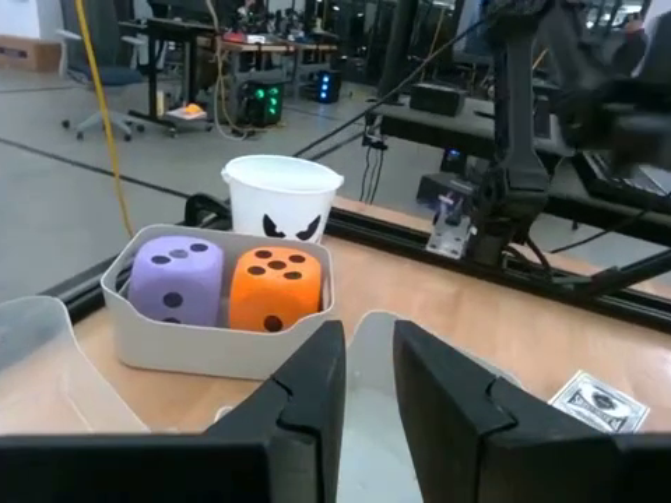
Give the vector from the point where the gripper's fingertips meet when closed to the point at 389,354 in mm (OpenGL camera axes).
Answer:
(39, -69, -285)

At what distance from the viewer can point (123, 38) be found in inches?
145.54

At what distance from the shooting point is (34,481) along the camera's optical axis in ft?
0.116

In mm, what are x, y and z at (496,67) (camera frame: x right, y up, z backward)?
(220, 250, -622)

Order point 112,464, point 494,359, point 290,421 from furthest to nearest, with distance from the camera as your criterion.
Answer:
point 494,359
point 290,421
point 112,464

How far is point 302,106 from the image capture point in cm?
526.2

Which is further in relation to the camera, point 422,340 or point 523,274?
point 523,274

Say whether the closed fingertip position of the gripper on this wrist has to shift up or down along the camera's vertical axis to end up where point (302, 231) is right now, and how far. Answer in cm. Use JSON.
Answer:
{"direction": "up", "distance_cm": 4.4}

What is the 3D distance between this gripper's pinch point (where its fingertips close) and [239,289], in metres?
0.307

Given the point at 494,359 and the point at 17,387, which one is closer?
the point at 17,387

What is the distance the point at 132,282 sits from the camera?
1.293 ft

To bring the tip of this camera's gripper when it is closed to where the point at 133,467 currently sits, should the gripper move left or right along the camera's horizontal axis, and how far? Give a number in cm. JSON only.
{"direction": "left", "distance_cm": 2.3}

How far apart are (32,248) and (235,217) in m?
1.996

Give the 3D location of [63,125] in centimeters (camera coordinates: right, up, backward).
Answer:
(-236.6, 110.1, -385.9)

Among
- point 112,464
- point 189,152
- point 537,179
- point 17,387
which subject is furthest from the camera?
point 189,152

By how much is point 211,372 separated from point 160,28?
4087 millimetres

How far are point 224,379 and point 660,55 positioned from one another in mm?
475

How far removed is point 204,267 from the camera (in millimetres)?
404

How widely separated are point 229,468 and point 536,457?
0.032m

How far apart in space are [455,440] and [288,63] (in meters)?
5.486

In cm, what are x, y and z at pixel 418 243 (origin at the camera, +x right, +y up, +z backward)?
(12.6, 1.2, -69.1)

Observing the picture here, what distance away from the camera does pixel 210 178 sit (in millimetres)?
3216

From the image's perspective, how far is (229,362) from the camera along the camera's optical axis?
38.9 centimetres

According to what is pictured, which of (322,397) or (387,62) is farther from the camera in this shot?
(387,62)

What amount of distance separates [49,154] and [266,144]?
1.756 m

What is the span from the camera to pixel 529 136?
0.603m

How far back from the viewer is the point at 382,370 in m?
0.402
